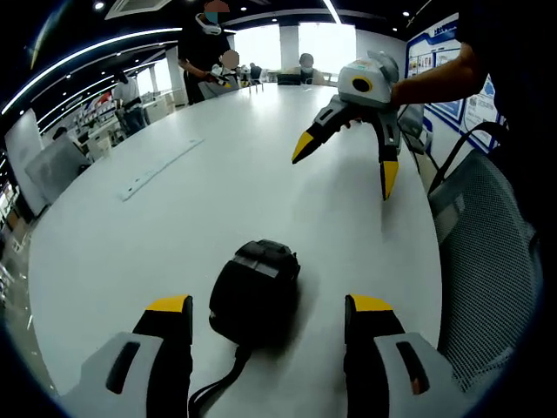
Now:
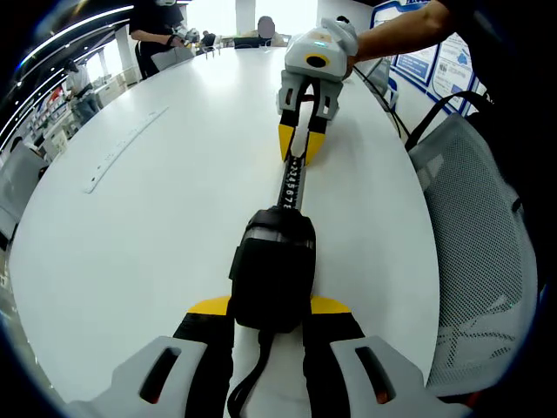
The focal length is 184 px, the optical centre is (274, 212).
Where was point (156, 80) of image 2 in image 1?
[201, 108]
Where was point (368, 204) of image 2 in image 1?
[378, 243]
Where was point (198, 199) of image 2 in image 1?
[220, 221]
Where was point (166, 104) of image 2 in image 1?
[208, 132]
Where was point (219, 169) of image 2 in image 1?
[243, 198]
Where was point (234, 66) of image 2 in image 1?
[275, 103]
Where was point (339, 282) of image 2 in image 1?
[332, 315]
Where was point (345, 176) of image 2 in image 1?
[359, 215]
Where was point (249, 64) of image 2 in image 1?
[289, 101]
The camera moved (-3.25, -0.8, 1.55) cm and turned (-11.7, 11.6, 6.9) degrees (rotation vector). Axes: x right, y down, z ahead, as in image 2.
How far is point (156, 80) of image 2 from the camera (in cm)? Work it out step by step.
Match in image 1: (201, 108)
Lens distortion: too large to triangulate
Depth by eye ≈ 59.1 cm
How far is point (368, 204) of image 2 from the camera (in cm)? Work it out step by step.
Match in image 1: (378, 243)
Lens distortion: too large to triangulate
Depth by eye ≈ 22.2 cm
